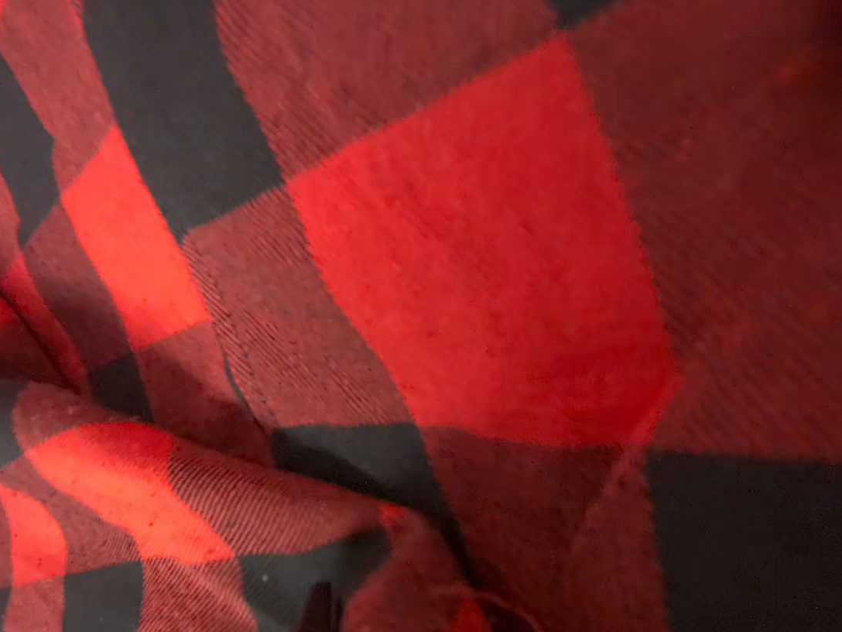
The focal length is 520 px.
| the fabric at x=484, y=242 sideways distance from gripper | 2 centimetres to the right |
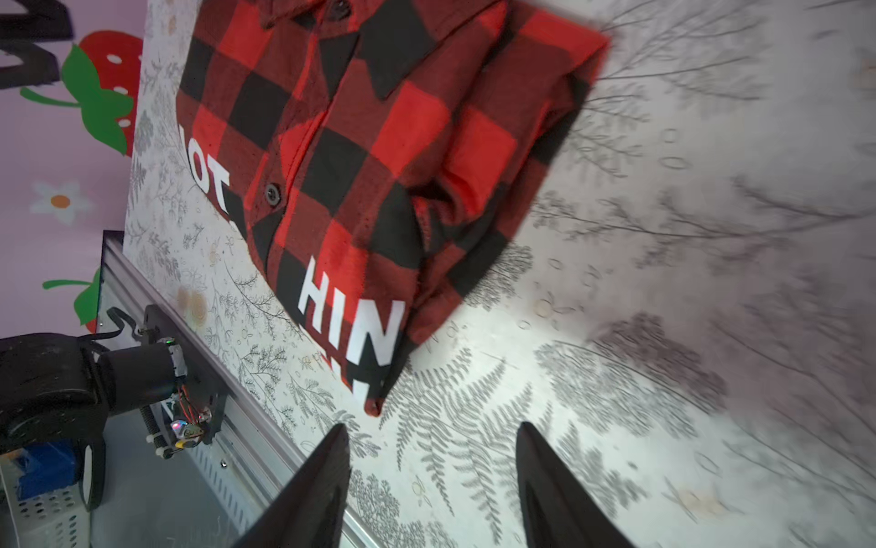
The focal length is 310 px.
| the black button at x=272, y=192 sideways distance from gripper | 10 centimetres to the left |
